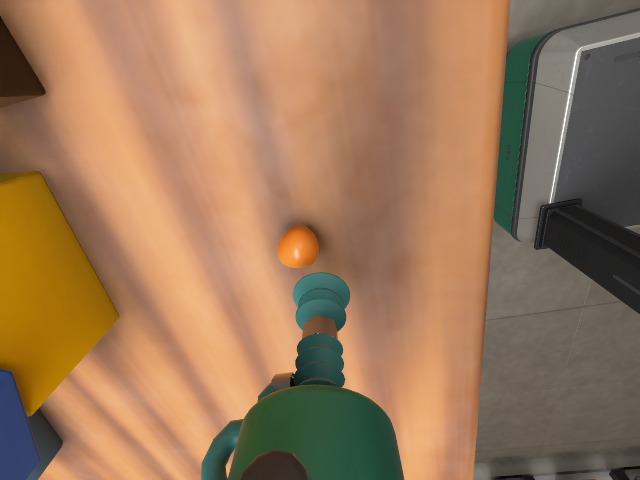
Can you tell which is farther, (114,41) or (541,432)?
(541,432)

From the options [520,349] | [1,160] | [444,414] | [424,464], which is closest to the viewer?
[1,160]

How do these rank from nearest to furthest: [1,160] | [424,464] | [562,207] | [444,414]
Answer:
[1,160] < [444,414] < [424,464] < [562,207]

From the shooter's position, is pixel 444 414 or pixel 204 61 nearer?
pixel 204 61

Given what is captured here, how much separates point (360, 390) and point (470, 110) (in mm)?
185

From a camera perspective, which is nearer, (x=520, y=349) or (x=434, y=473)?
(x=434, y=473)

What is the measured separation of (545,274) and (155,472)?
1.420m

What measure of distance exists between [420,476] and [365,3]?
1.154 ft

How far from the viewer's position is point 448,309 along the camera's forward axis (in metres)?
0.163

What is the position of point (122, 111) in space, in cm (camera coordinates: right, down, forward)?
(-8.1, -5.3, 11.5)

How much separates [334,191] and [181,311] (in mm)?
117

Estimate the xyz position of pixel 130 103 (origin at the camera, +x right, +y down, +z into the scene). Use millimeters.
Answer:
(-77, -55, 114)

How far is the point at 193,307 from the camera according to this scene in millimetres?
166

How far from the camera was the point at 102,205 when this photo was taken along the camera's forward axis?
13.6 cm

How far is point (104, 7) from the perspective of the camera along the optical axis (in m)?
0.099

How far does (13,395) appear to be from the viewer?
4.15 inches

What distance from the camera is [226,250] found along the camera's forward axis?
0.481 ft

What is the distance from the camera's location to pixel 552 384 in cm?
151.0

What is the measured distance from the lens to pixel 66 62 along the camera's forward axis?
10.8 centimetres

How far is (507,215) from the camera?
0.899 metres

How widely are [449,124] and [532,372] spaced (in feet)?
6.123

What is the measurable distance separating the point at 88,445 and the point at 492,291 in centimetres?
135.9

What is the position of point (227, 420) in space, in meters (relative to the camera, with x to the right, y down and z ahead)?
(-0.073, 0.143, 0.223)
